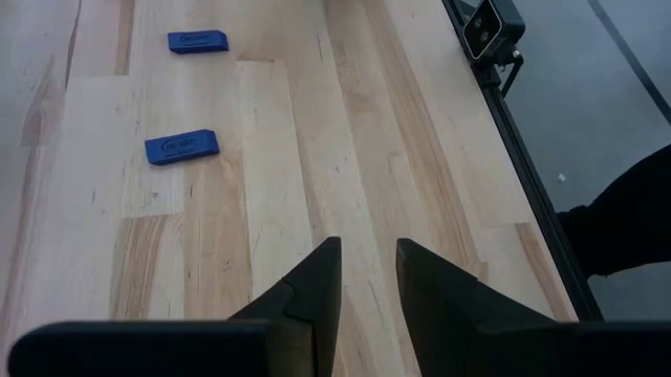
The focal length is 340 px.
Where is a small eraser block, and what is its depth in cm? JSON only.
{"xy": [182, 147], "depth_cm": 24.9}
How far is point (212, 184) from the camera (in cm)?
24.7
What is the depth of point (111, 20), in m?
0.29
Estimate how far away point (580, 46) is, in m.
1.56
